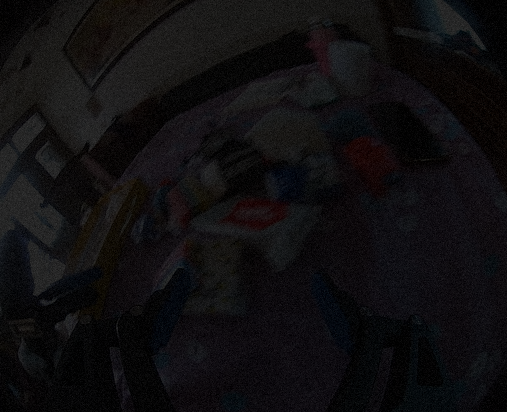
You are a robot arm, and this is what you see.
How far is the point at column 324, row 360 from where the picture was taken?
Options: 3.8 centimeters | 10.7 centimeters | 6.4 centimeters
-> 10.7 centimeters
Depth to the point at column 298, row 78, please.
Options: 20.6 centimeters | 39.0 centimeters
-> 39.0 centimeters
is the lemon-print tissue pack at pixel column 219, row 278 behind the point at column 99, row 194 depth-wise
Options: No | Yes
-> No
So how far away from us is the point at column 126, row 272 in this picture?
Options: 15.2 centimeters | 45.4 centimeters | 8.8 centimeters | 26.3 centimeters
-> 26.3 centimeters
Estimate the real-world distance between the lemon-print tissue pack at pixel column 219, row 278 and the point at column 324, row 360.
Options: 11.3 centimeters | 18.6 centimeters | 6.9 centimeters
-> 11.3 centimeters
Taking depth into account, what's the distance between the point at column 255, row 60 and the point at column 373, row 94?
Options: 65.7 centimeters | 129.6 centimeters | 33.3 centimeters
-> 129.6 centimeters
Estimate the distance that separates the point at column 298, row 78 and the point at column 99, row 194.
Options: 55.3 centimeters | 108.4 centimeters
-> 108.4 centimeters
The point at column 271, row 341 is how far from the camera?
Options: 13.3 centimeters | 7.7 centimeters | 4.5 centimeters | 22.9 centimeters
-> 13.3 centimeters
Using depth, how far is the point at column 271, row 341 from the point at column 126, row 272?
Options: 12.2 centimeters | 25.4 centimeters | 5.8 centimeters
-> 25.4 centimeters
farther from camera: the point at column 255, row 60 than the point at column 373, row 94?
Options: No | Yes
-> Yes
